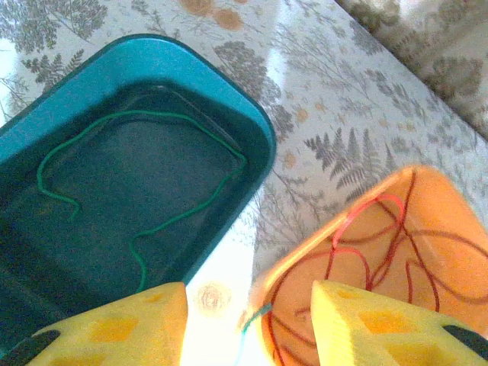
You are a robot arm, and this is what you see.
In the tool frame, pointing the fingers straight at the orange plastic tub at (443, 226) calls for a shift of 210 mm right and 103 mm down.
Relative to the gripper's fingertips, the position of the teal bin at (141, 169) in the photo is higher.
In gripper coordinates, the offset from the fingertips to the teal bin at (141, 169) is 97 mm left, 34 mm down and 186 mm forward.
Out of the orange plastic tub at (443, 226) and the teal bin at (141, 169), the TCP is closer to the teal bin.
